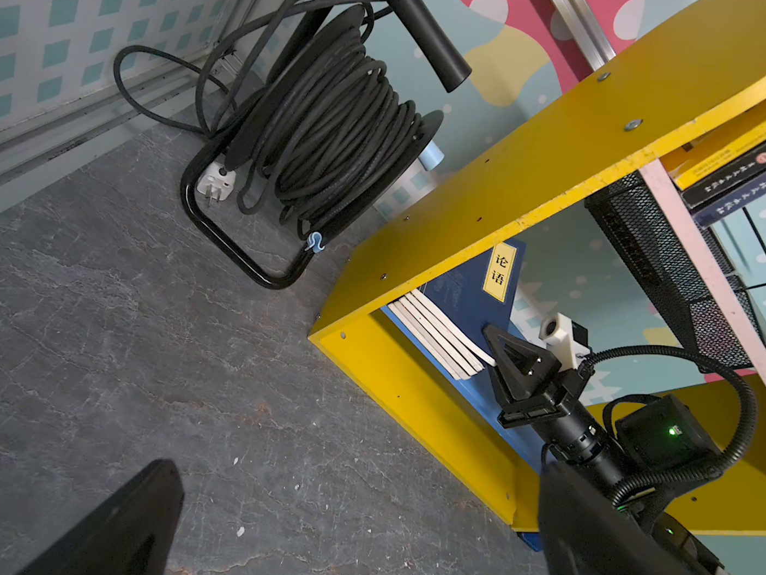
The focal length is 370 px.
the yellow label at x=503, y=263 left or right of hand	Right.
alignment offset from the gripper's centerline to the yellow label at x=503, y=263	Right 0.200 m and down 0.119 m.
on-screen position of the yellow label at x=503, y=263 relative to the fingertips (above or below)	Above.
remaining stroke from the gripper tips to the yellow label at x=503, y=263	0.380 m.
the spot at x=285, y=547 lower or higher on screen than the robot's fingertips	Lower.
